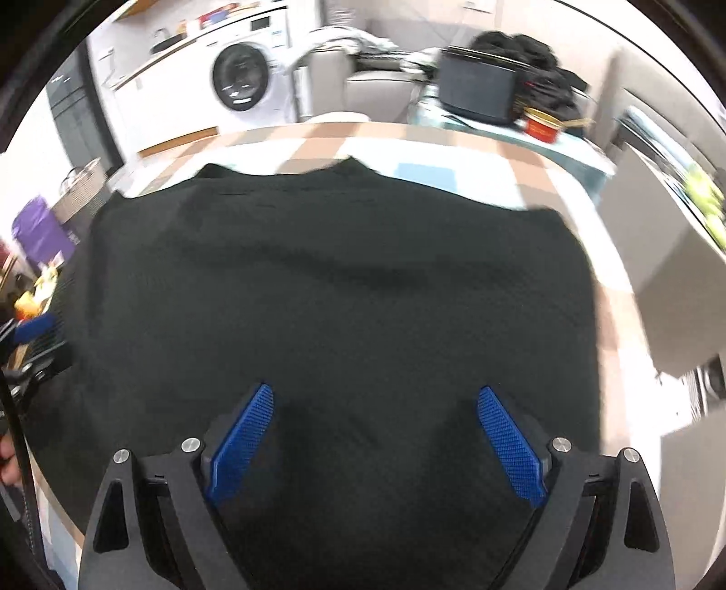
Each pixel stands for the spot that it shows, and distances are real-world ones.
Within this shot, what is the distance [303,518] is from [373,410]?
5.7 centimetres

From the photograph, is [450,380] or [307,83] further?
[307,83]

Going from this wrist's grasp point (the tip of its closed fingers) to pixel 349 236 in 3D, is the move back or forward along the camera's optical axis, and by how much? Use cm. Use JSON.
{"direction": "forward", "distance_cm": 4.2}

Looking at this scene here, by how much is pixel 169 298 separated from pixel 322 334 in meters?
0.112

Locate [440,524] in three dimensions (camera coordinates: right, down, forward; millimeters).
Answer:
(27, 87, 87)

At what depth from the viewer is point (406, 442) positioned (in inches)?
4.21

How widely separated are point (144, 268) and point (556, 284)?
29.9 cm

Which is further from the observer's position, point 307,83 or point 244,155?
point 307,83

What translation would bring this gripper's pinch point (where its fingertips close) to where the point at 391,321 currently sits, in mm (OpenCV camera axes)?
(8, -32, 9)

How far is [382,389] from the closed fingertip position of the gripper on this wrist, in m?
0.010

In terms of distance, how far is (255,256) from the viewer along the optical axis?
16.5 cm

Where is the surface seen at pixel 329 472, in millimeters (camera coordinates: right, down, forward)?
(-18, 66, 100)

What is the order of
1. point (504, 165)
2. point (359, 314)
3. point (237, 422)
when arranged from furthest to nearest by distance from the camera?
point (504, 165)
point (359, 314)
point (237, 422)

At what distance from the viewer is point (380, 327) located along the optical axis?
0.137m

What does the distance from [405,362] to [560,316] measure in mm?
96

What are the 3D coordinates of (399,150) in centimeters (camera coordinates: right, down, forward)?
(3.0, -18.2, 27.7)

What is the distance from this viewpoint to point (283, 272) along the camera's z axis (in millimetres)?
157

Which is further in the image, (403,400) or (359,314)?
(359,314)

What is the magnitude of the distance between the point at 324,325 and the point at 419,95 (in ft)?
4.329

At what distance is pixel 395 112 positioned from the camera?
3.505ft

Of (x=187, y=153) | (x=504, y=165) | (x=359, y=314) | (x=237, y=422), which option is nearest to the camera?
(x=237, y=422)

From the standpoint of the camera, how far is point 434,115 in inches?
23.91

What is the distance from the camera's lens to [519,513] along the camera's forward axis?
0.086 m

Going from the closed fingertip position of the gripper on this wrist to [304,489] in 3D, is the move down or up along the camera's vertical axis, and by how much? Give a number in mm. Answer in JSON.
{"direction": "down", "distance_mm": 37}

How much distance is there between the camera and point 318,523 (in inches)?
3.43

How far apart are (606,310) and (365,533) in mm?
212

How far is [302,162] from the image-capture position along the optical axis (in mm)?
267
